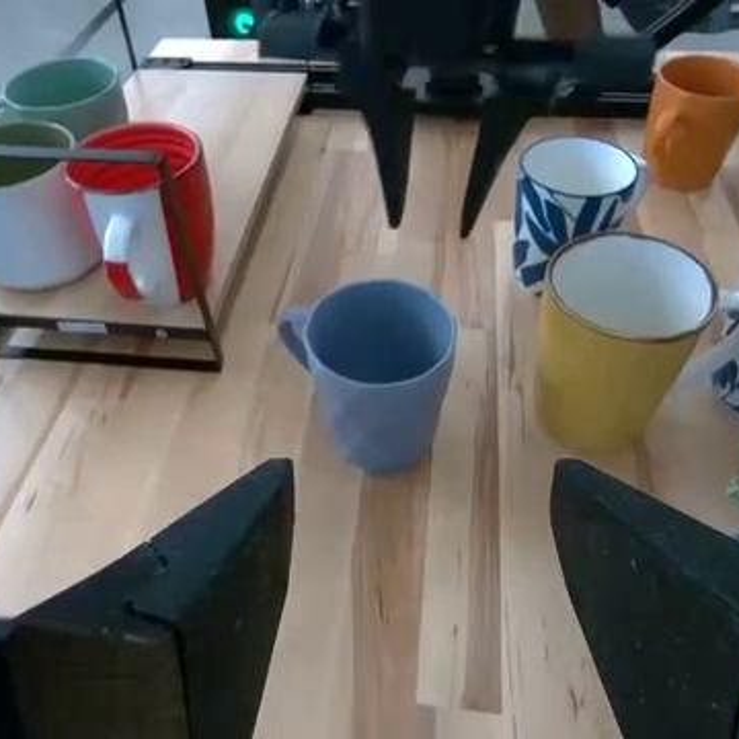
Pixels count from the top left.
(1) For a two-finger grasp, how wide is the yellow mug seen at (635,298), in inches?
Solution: around 5.0 inches
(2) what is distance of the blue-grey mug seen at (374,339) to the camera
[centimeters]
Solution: around 43.8 centimeters
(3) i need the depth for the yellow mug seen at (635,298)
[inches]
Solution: around 16.1 inches
